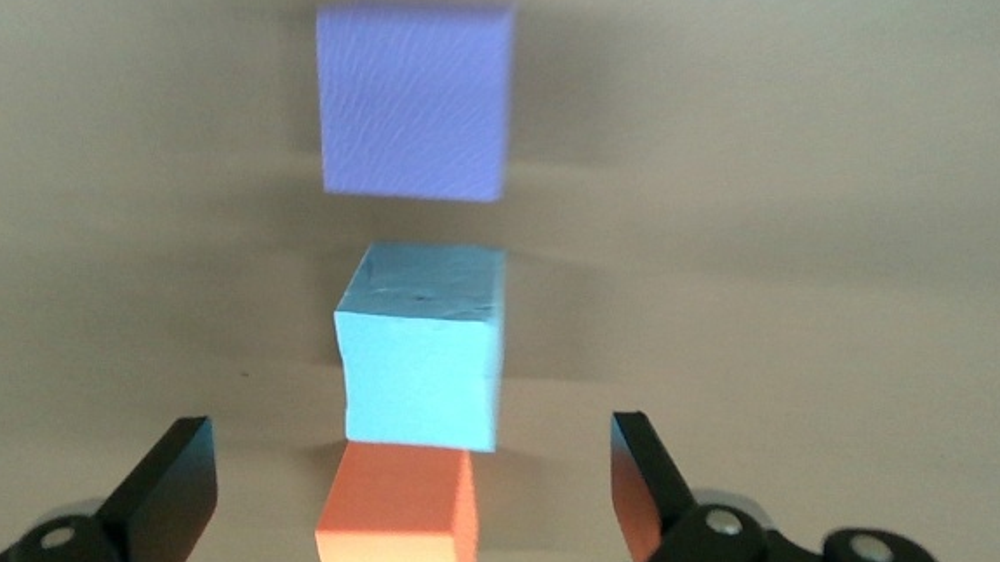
Depth-wise, along the approach, the orange block @ (399,543) lies in front of the fingers by 11.1 centimeters.
Measured from the camera, the blue block @ (423,347) is 24.4 centimeters away.
Depth-wise, along the approach, the purple block @ (416,98) lies in front of the fingers by 5.9 centimeters.
